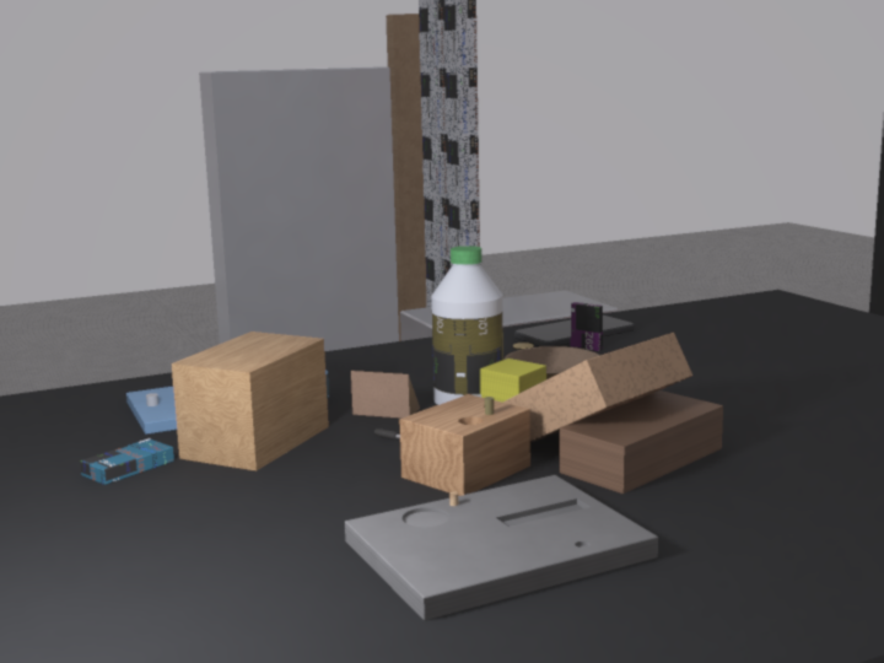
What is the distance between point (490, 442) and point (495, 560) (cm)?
16.7
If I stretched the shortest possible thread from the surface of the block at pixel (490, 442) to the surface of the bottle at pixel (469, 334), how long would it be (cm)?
10.6
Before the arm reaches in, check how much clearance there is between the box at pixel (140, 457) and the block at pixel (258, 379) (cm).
0.8
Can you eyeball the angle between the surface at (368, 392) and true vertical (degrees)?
0
